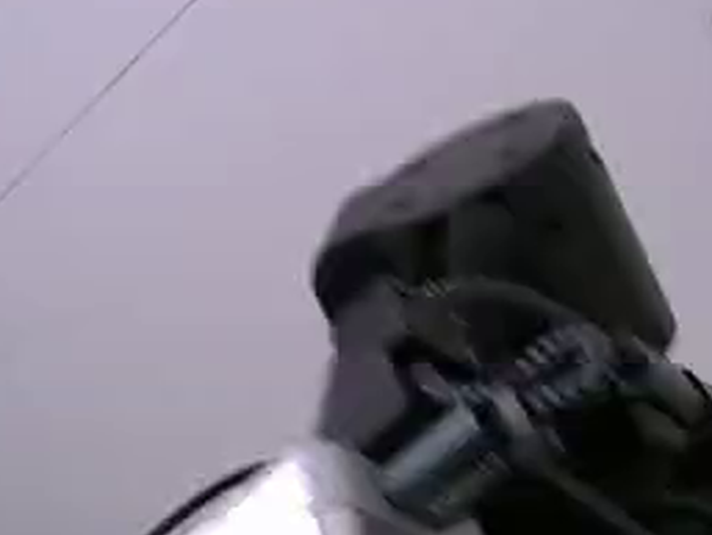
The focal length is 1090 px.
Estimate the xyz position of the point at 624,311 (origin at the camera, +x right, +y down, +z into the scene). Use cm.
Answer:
(5.8, 1.0, 23.3)

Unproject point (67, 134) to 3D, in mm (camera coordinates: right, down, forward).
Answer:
(-222, -102, 842)

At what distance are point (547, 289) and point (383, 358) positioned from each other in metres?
0.067

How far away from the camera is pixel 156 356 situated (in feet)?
2.873

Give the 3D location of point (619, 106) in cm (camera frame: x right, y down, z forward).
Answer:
(21.2, -12.9, 87.6)

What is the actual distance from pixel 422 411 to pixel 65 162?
731mm

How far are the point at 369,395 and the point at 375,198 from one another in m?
0.098

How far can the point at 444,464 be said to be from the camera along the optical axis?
0.157m

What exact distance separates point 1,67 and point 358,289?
0.674 m

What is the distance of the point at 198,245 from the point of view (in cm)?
86.4

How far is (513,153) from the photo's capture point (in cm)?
23.3

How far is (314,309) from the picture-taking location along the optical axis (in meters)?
0.877

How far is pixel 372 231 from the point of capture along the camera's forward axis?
23.5 centimetres

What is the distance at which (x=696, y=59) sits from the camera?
0.876 m

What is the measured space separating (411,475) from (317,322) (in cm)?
72.2

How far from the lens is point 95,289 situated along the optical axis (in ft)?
2.831

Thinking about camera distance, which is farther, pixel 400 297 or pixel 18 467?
pixel 18 467

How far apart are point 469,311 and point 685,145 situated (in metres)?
0.743

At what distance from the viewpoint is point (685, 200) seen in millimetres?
894
